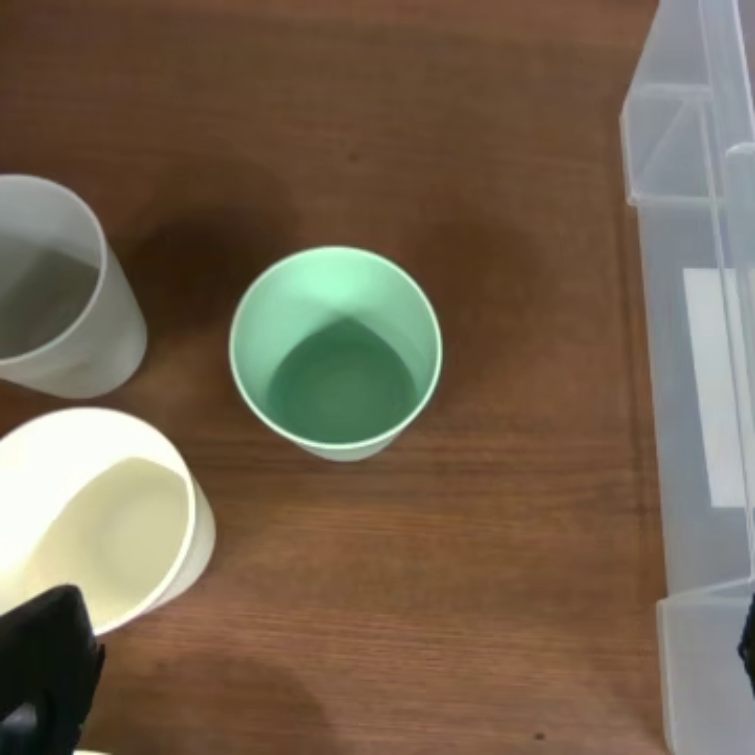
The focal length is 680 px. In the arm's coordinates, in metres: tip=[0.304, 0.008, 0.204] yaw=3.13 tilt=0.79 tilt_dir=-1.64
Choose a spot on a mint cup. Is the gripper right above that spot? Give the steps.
Mint cup: at (334, 332)
Where the gripper would land: (395, 614)
Offset right in the picture ≈ -0.032 m
Offset up in the picture ≈ 0.125 m
Picture right, in the arm's axes = (cos(yaw), sin(yaw)) = (cos(3.13), sin(3.13)) = (-1.000, 0.012)
Picture up, in the arm's axes = (-sin(yaw), cos(yaw)) = (-0.012, -1.000)
Move = offset right · picture right + offset up · picture up = -0.032 · (-1.000, 0.012) + 0.125 · (-0.012, -1.000) = (0.030, -0.125) m
Goal = tip + move = (0.304, 0.008) + (0.030, -0.125) = (0.334, -0.117) m
Length of the move = √(0.030² + (-0.125)²) = 0.129 m
Lined up (within 0.02 m)? 0.129 ≥ 0.02, so no
